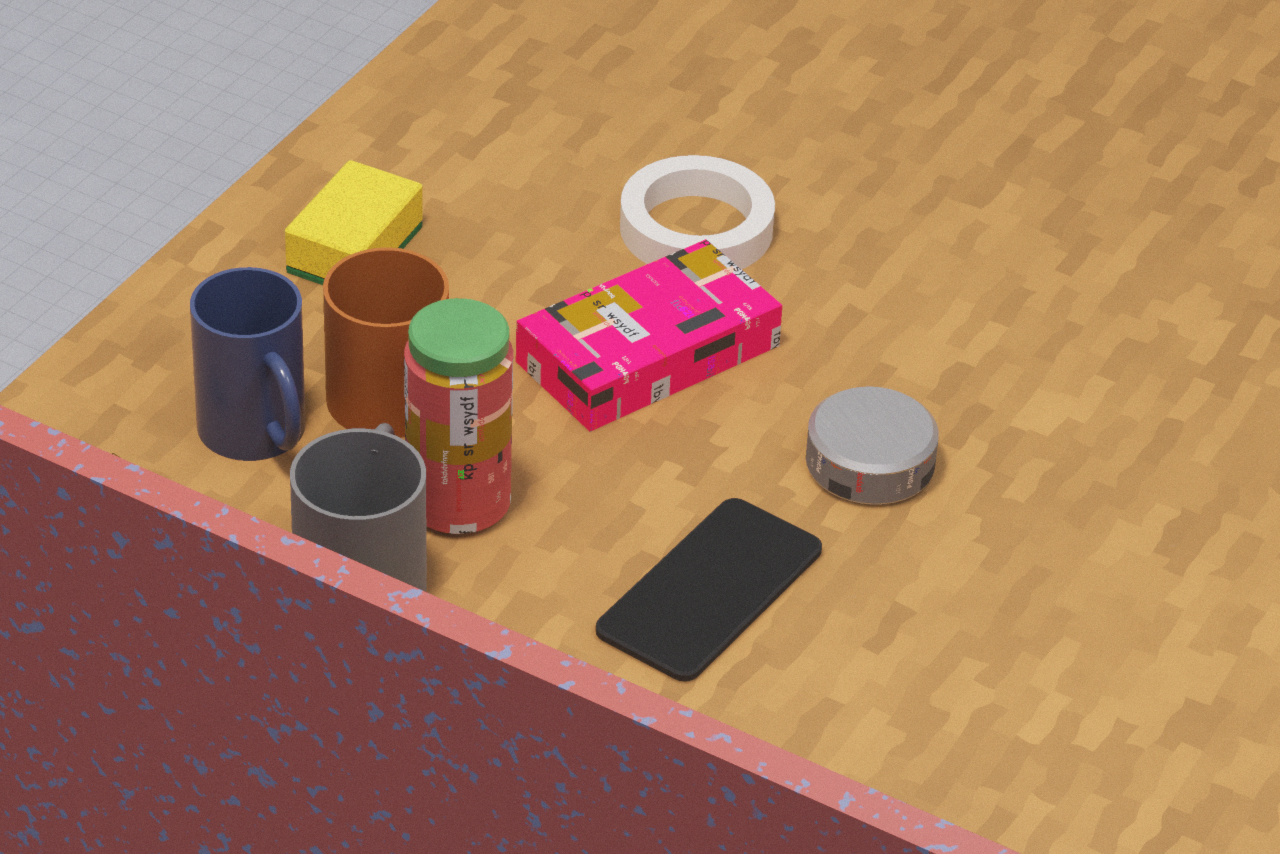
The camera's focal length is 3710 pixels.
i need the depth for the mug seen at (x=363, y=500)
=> 2.34 meters
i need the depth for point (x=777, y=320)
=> 2.50 meters
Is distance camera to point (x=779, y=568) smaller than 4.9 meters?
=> Yes
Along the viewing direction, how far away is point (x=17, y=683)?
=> 1.93 meters
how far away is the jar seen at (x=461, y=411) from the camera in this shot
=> 2.29 meters
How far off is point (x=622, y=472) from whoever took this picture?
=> 2.42 meters
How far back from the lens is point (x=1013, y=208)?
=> 2.65 meters
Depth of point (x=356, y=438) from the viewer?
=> 2.30 meters
